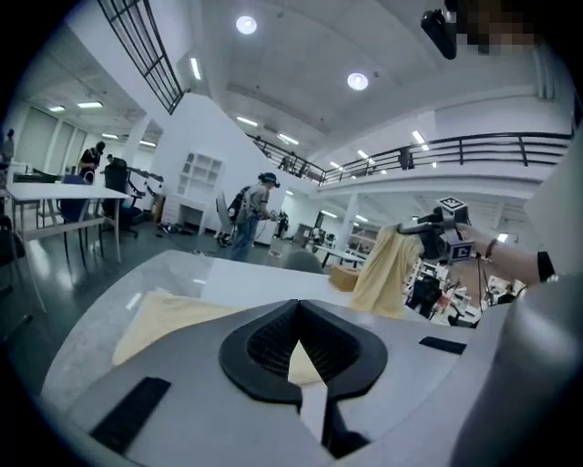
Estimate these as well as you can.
how far is the point at (219, 223) from the point at (209, 196) in real life 2.4ft
Compute the depth of the point at (260, 119) in camera coordinates. 19.3ft
From the camera, how far is the point at (323, 138)? 20.7ft
